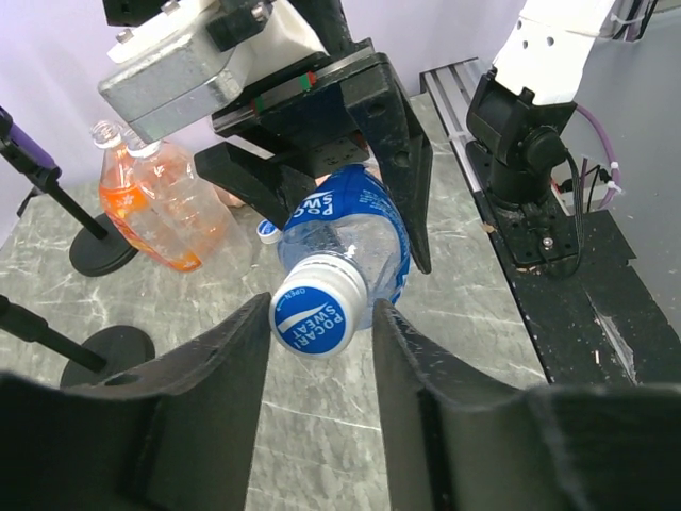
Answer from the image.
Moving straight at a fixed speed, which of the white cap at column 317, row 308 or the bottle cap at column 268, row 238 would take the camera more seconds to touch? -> The bottle cap.
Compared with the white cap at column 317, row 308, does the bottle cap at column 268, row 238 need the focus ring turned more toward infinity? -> Yes.
